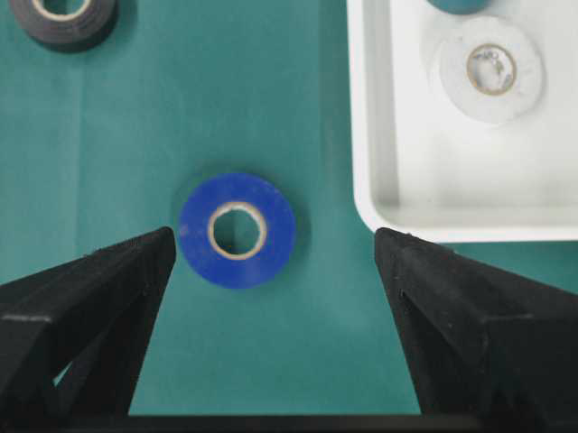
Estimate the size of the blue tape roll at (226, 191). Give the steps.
True size ≈ 7.3 cm
Edge pixels: (237, 173), (237, 288)
Size in pixels = 288 − 173 = 115 px
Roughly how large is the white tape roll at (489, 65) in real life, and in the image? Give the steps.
True size ≈ 7.4 cm
Edge pixels: (462, 24), (517, 116)
Size in pixels = √((517 − 462)² + (116 − 24)²) = 107 px
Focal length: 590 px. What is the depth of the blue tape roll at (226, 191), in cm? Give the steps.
Distance from the camera = focal length × true size / size in pixels = 590 × 7.3 / 115 = 37.5 cm
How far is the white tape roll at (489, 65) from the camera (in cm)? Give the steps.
Distance from the camera = focal length × true size / size in pixels = 590 × 7.4 / 107 = 40.8 cm
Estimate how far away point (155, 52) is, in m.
0.392
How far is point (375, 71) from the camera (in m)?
0.411
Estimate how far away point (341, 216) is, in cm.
39.6
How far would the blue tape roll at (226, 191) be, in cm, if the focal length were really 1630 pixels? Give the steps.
Distance from the camera = focal length × true size / size in pixels = 1630 × 7.3 / 115 = 103.5 cm
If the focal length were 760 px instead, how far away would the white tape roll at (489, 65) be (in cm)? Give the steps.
Distance from the camera = focal length × true size / size in pixels = 760 × 7.4 / 107 = 52.6 cm
